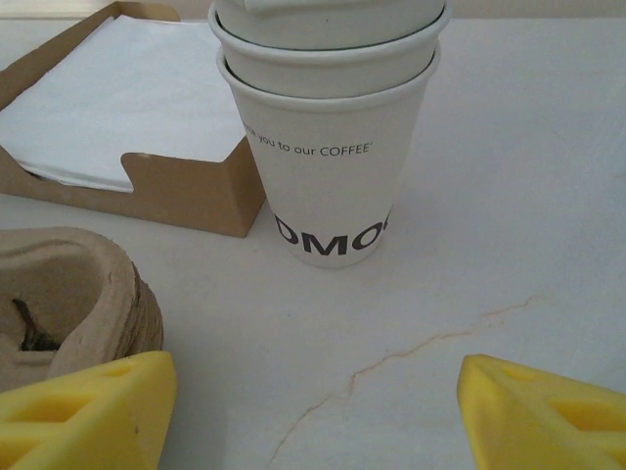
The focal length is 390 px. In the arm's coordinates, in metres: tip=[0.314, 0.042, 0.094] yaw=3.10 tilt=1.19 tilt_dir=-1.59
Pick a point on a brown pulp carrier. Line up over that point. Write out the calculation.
Brown pulp carrier: pixel (68, 294)
Going straight down, the gripper lands at: (324, 451)
Gap right in the image ≈ -0.093 m
Gap up in the image ≈ 0.039 m
Image right, in the arm's axes = (cos(yaw), sin(yaw)) = (cos(3.10), sin(3.10)) = (-0.999, 0.042)
Image up, in the arm's axes = (-sin(yaw), cos(yaw)) = (-0.042, -0.999)
Move = gap right × image right + gap up × image up = -0.093 × (-0.999, 0.042) + 0.039 × (-0.042, -0.999) = (0.091, -0.043) m
Target = tip + move = (0.314, 0.042) + (0.091, -0.043) = (0.405, -0.001) m
Length of the move = √(0.091² + (-0.043)²) = 0.101 m
Lined up before the move (within 0.02 m)? 0.101 ≥ 0.02, so no
